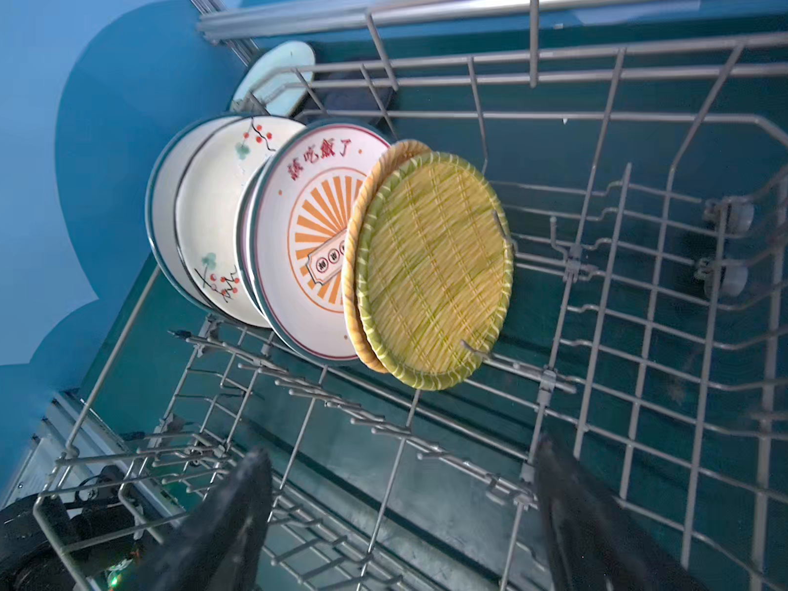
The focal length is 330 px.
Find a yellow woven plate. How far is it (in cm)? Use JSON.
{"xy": [429, 266], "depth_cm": 27.5}
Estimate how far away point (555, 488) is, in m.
0.079
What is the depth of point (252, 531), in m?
0.083
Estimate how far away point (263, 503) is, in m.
0.090
